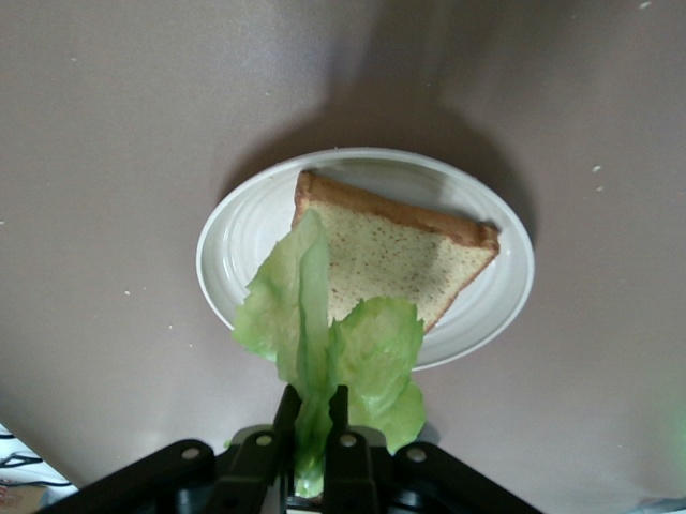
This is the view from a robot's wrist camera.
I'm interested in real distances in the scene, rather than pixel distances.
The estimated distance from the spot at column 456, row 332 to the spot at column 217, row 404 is 29.1 centimeters.
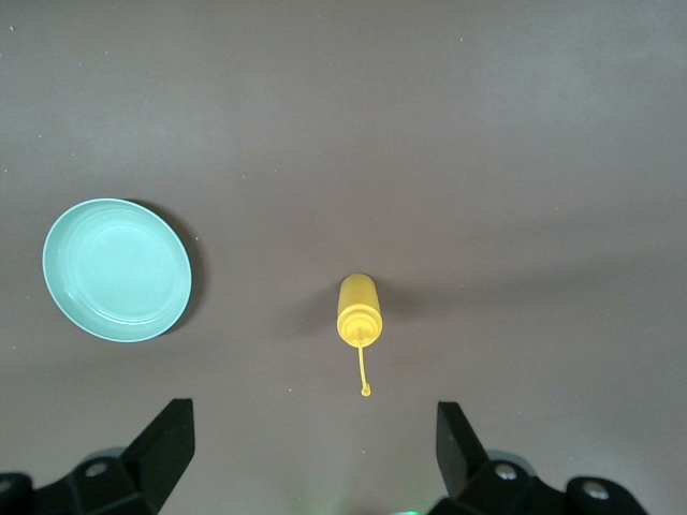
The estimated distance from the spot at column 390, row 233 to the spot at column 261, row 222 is 17.2 centimeters.
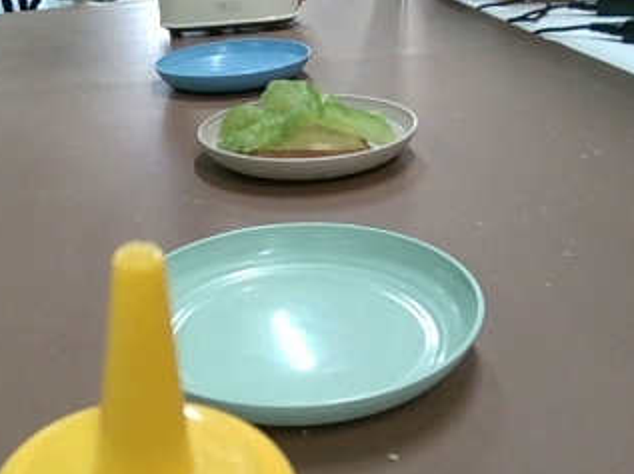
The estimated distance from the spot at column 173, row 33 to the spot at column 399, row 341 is 101.2 centimeters.
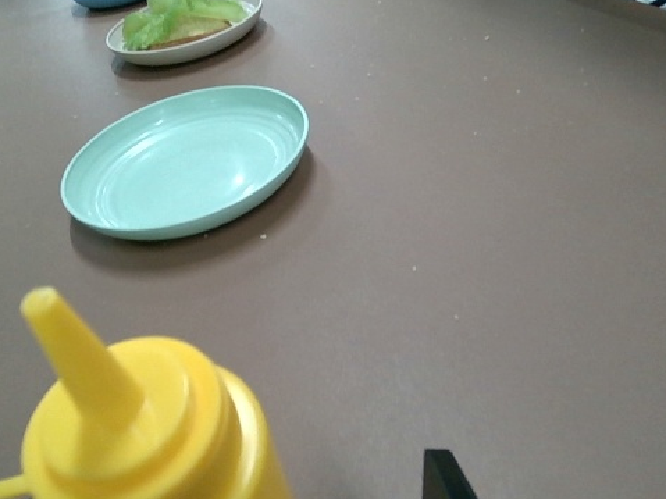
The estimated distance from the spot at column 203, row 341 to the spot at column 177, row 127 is 25.0 centimeters.
